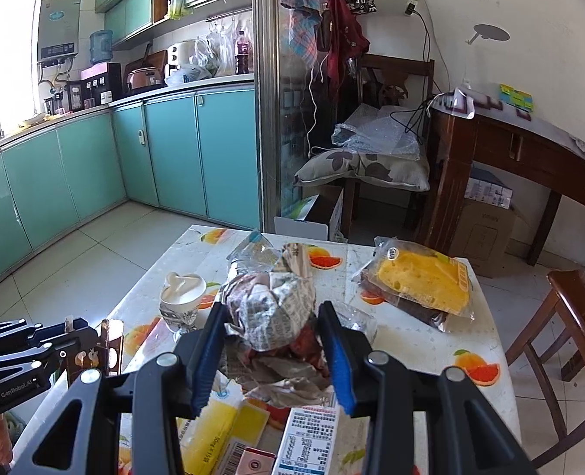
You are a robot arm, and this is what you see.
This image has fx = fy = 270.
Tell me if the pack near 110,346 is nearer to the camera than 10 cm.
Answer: no
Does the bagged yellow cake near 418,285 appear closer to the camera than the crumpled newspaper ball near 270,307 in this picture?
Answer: no
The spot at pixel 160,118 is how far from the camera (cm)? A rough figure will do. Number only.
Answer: 119
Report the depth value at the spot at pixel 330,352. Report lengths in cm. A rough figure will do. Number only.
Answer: 9
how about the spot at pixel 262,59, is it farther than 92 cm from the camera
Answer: no
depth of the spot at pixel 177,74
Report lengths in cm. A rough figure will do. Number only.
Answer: 102
